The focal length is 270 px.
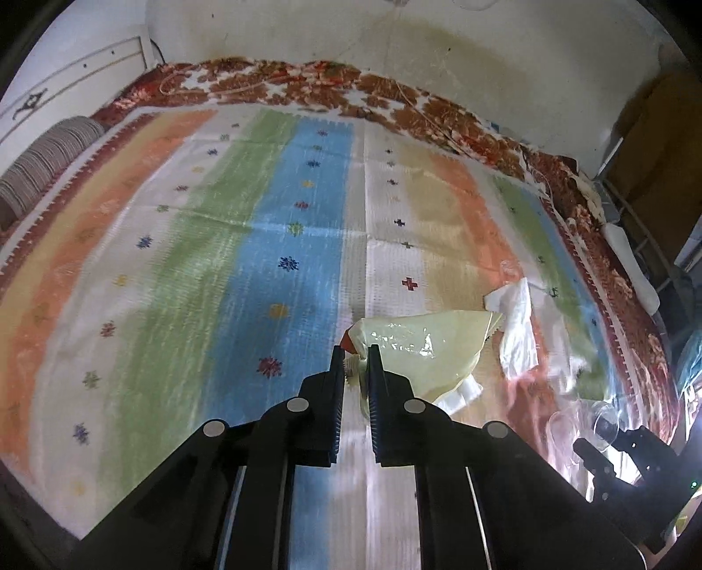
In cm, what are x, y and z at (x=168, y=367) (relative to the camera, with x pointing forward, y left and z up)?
(19.5, 17.0, -7.0)

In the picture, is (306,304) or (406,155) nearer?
(306,304)

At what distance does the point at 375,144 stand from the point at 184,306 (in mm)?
493

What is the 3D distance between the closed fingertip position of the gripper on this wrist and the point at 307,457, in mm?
71

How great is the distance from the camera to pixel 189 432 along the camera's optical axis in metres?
0.171

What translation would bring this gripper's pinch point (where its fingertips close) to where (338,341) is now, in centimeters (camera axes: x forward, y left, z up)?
(12.7, 1.6, -1.5)

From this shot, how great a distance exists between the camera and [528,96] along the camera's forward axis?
2.210ft

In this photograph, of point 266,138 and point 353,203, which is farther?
point 266,138

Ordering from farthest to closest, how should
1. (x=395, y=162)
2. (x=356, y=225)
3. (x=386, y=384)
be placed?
(x=395, y=162)
(x=356, y=225)
(x=386, y=384)

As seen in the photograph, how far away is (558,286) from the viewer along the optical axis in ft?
1.418

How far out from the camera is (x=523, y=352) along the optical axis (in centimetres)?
29.8

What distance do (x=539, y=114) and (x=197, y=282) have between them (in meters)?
1.236

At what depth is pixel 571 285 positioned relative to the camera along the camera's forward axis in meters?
0.457

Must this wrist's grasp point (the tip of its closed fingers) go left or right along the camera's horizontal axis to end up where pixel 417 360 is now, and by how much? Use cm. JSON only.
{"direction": "right", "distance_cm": 3.2}

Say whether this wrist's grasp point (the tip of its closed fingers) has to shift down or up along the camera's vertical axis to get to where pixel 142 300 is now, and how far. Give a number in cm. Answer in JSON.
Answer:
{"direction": "up", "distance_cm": 2.4}

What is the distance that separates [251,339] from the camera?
235mm

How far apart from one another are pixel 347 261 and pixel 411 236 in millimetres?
111

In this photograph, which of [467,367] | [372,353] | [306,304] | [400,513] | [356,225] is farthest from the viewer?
[356,225]

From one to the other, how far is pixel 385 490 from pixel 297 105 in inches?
30.79

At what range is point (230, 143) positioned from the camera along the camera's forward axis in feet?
1.354

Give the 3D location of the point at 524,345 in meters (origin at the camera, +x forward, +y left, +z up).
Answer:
(0.302, -0.224, -0.073)

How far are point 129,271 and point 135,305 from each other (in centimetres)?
5.2

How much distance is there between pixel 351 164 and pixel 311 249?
0.745ft

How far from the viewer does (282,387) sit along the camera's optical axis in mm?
218

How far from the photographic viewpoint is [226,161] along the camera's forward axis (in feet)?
1.240

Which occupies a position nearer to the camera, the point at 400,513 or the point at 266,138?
the point at 400,513

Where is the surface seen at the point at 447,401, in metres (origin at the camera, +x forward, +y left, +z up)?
(0.244, -0.093, -0.112)
